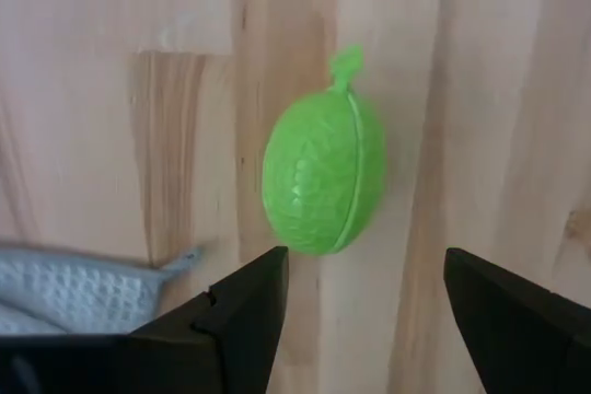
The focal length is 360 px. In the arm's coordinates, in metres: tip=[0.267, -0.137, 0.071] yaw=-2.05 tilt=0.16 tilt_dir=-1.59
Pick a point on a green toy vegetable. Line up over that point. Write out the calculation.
Green toy vegetable: pixel (324, 171)
Spot straight below the gripper: (341, 211)
Offset right in the image ≈ -0.007 m
Offset up in the image ≈ 0.018 m
Image right, in the arm's axes = (cos(yaw), sin(yaw)) = (cos(-2.05), sin(-2.05)) = (-0.461, -0.887)
Image up, in the arm's axes = (-sin(yaw), cos(yaw)) = (0.887, -0.461)
Move = offset right × image right + offset up × image up = -0.007 × (-0.461, -0.887) + 0.018 × (0.887, -0.461) = (0.019, -0.002) m
Target = tip + move = (0.267, -0.137) + (0.019, -0.002) = (0.286, -0.139) m
Distance to move = √(0.019² + (-0.002)²) = 0.019 m
Already lined up (within 0.02 m)? 0.019 < 0.02, so yes
